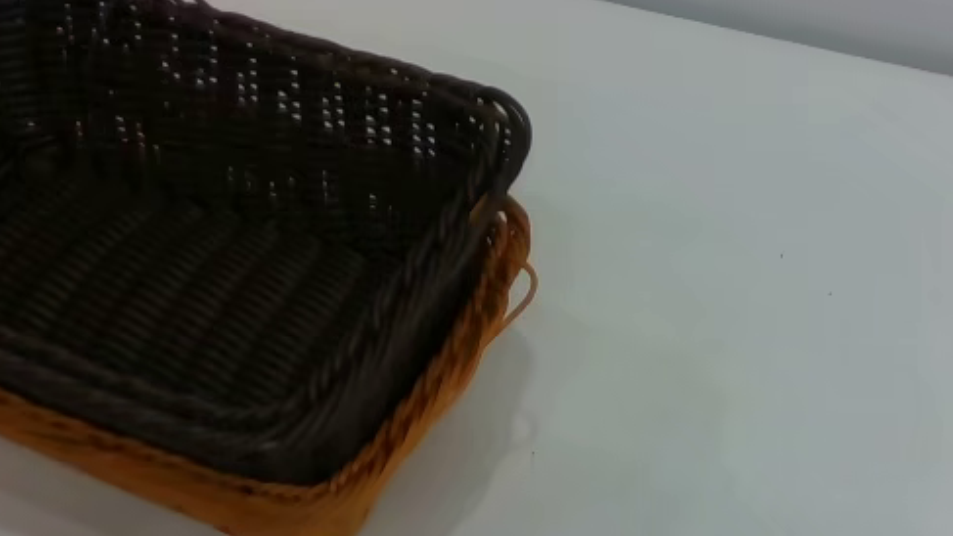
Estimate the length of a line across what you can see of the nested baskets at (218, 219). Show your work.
Real size ≈ 21.4 cm
Opposite edges: (129, 492), (281, 29)
Apparent size = √((281 − 129)² + (492 − 29)²) = 487 px
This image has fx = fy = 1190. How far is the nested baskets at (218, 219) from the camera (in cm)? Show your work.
Depth = focal length × real size ÷ apparent size = 1190 × 21.4 ÷ 487 = 52.3 cm
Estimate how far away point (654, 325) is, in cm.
59.2
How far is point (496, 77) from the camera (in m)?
0.687
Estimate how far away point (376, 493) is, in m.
0.485
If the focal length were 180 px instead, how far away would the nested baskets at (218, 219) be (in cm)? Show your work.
Depth = focal length × real size ÷ apparent size = 180 × 21.4 ÷ 487 = 7.9 cm
